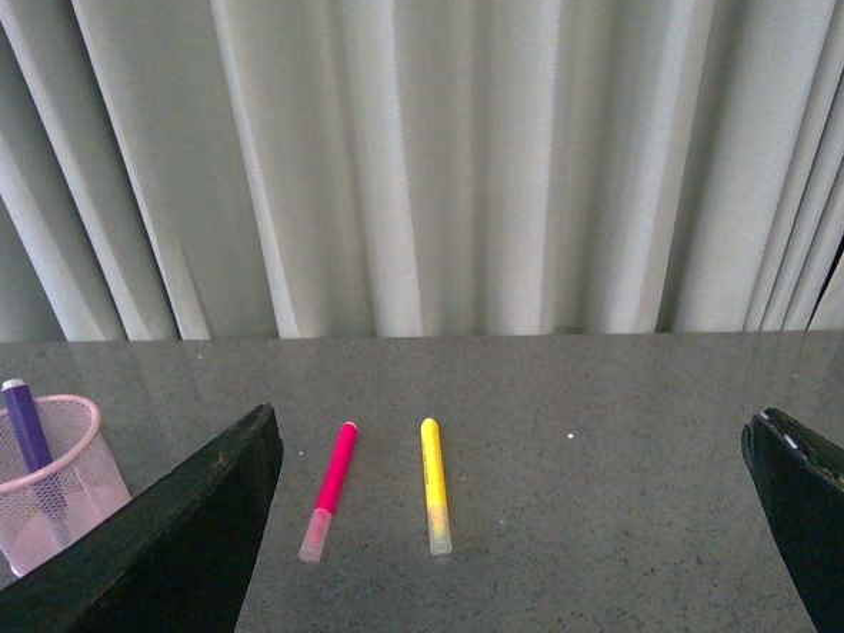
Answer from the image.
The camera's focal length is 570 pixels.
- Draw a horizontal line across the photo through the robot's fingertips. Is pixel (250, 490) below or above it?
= below
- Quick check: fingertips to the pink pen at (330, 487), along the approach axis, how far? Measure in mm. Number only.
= 237
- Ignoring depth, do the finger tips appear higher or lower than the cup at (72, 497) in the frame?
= higher
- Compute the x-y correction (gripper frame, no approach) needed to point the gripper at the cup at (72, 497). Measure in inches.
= left 10.1, down 8.8
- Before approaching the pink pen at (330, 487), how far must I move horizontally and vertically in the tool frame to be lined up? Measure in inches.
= left 4.3, down 11.3
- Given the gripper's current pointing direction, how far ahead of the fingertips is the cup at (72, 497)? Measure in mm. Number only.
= 173
